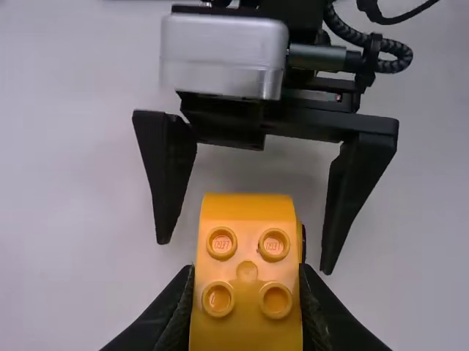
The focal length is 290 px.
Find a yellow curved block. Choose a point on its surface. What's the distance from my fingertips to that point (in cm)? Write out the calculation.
Where the fingertips would meet: pixel (242, 281), depth ≈ 9.5 cm
Yellow curved block: pixel (246, 310), depth ≈ 8.1 cm
Forward = object depth - fingertip depth = 8.1 - 9.5 = -1.4 cm
Right of the fingertips ≈ 0.1 cm
Down from the fingertips ≈ 0.3 cm
Distance = √(forward² + right² + down²) = √((-1.4)² + 0.1² + 0.3²) = 1.4 cm
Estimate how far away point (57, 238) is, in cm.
21.3
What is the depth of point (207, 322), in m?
0.081
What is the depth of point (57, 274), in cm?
19.8
